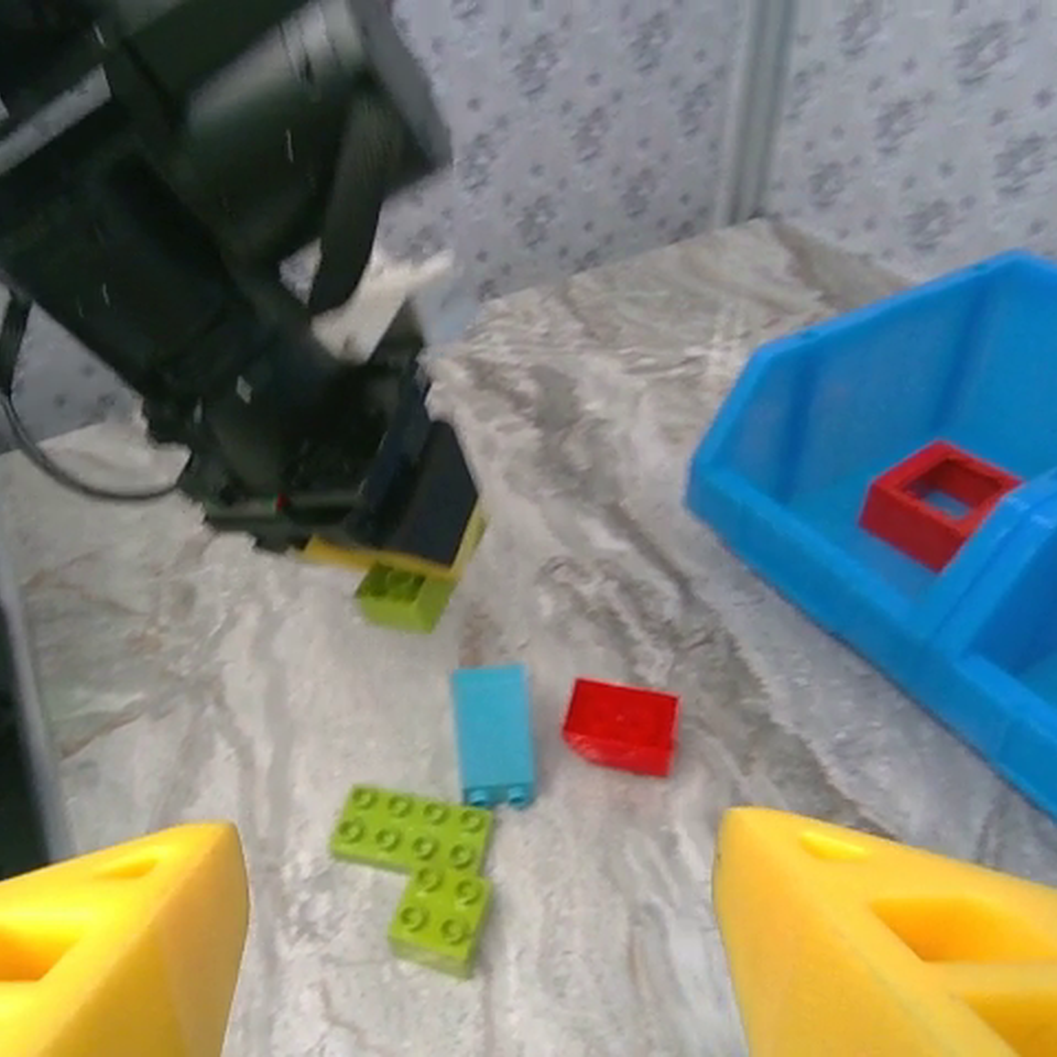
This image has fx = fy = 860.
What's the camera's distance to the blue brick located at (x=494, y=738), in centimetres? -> 36.5 cm.
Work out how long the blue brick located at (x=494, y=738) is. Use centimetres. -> 5.9 cm.
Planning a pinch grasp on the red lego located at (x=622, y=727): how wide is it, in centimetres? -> 4.7 cm.
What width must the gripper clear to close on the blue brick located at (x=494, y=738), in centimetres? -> 3.2 cm.
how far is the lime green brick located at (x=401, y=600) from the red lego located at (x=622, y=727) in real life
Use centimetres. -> 11.4 cm.
